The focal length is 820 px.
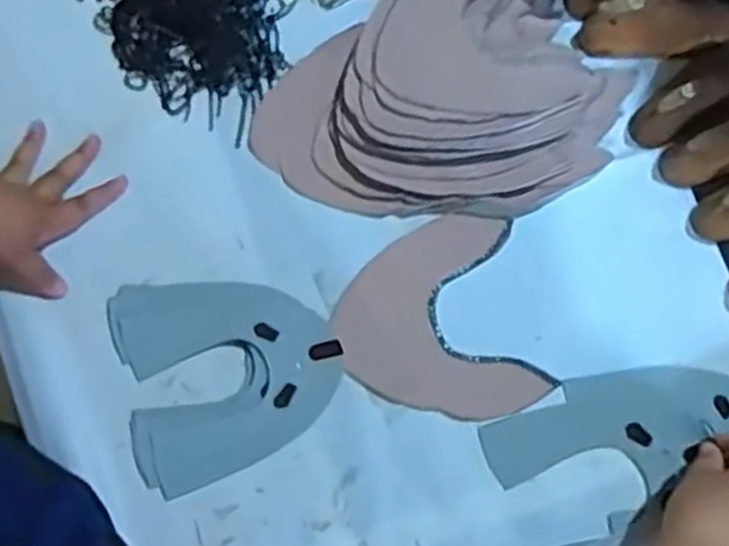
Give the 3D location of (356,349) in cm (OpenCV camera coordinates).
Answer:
(-0.7, 6.2, 66.6)

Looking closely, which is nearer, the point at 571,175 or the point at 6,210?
the point at 6,210

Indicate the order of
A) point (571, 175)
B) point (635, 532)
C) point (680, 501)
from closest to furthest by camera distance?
1. point (680, 501)
2. point (635, 532)
3. point (571, 175)

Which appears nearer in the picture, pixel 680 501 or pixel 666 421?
pixel 680 501

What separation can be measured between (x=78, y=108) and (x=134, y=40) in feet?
0.260

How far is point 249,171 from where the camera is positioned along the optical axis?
710 mm

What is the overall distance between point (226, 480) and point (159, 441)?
2.44 inches

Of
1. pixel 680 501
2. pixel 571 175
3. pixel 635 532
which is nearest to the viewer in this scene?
pixel 680 501

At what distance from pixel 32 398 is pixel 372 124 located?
35.4 centimetres

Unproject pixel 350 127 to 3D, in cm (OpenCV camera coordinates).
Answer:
(-1.2, -12.3, 69.3)

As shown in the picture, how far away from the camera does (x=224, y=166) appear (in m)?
0.709

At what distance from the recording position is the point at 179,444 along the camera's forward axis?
0.640 meters

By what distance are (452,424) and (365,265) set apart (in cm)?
14.6

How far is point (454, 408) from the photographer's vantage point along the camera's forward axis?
2.179 feet

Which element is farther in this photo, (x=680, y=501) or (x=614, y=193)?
(x=614, y=193)

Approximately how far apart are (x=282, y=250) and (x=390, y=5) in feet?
0.758

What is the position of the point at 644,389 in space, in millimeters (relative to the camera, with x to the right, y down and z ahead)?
(220, 92, 664)

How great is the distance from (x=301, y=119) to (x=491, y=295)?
22.2 centimetres

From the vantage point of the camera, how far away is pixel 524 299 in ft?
2.260

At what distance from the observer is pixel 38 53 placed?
2.357ft

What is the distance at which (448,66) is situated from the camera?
0.686 m

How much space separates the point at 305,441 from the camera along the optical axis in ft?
2.120

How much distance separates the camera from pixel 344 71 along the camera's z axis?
0.713m
